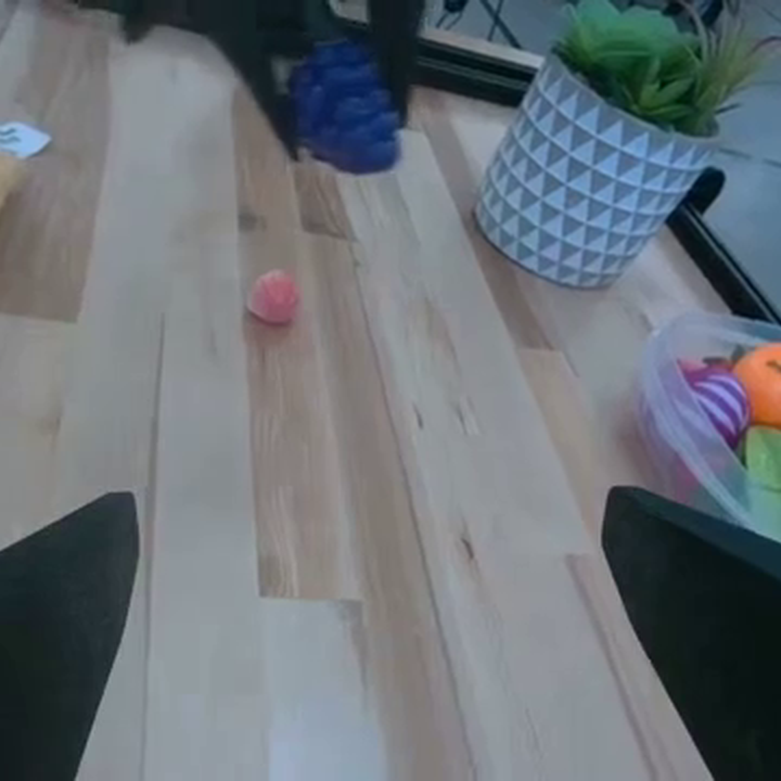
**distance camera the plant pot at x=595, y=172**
~451 mm.

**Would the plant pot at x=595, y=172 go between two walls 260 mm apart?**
Yes.

